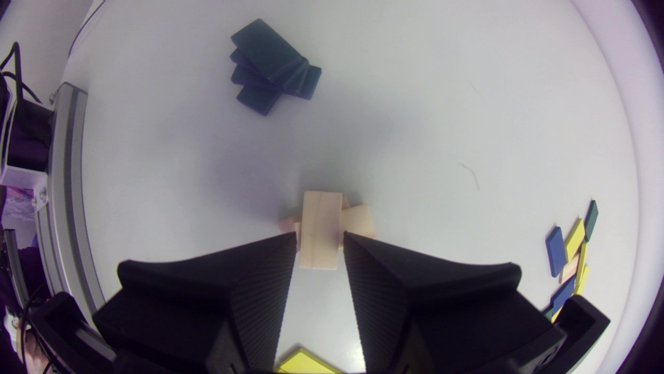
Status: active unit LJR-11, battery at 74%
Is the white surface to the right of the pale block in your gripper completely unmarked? No, there is a thin, curved dark line on it.
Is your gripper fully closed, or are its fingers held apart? Held apart, partly open
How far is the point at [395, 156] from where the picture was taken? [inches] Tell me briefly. It's 5.2 in away.
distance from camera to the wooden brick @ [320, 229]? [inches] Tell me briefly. Roughly 5.0 in.
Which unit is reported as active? The active unit is LJR-11.
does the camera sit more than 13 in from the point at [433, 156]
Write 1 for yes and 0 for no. 0
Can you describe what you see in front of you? I'm looking down at a white surface with my two black gripper fingers around a pale, wood-coloured block that has similar pieces beneath it. A pile of dark green blocks sits further away, and a group of blue, yellow, green and pale blocks lies to the right. A metal rail and some cables are visible on the left.
